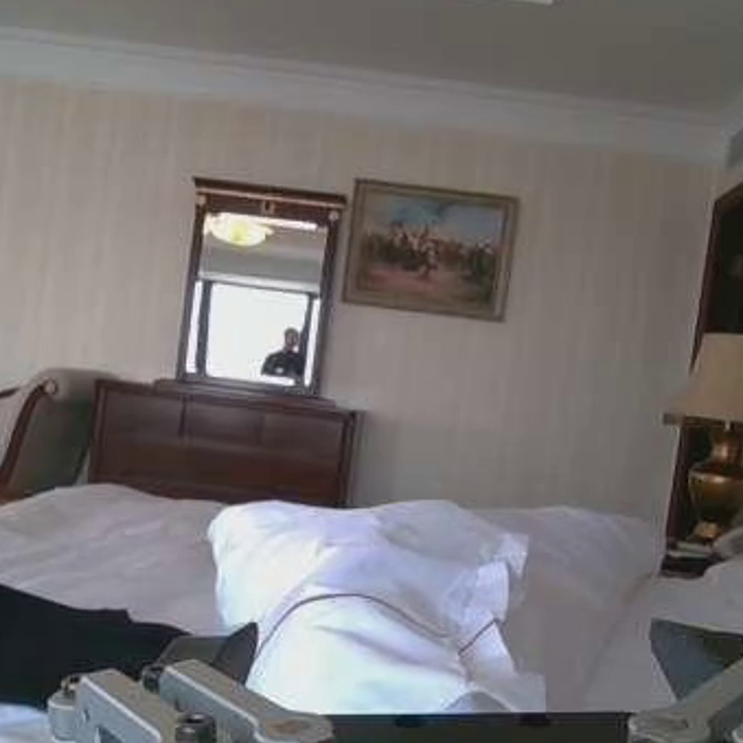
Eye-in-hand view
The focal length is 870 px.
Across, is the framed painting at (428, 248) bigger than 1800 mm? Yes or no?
no

